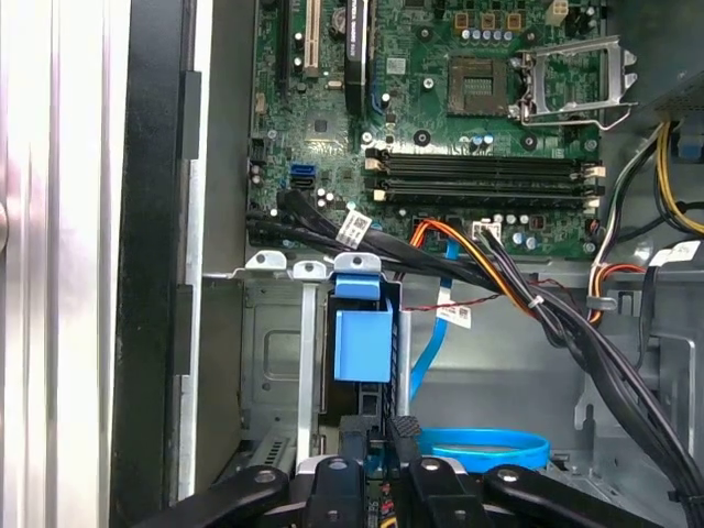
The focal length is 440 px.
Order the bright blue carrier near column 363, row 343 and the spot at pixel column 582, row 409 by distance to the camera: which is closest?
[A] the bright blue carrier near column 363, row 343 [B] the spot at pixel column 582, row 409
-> A
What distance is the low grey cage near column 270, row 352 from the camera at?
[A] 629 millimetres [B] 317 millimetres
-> B
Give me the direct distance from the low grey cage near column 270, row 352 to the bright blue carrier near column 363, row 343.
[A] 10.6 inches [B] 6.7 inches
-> B
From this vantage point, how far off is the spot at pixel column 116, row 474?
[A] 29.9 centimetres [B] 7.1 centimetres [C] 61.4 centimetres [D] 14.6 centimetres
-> D
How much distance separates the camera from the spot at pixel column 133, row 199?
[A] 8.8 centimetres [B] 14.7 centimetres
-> B
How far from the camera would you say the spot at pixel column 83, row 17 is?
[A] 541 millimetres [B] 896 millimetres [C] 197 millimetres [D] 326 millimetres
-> D
